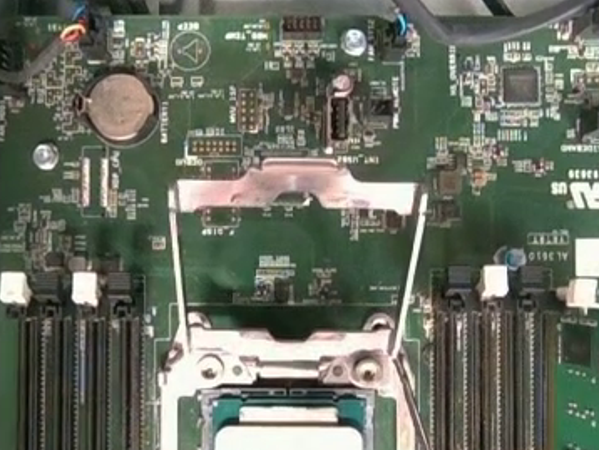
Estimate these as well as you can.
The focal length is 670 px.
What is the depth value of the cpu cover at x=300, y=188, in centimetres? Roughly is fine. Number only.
20

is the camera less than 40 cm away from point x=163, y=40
yes

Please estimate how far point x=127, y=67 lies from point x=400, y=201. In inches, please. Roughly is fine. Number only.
4

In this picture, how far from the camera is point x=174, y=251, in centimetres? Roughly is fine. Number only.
19

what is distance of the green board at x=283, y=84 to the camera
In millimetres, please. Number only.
206

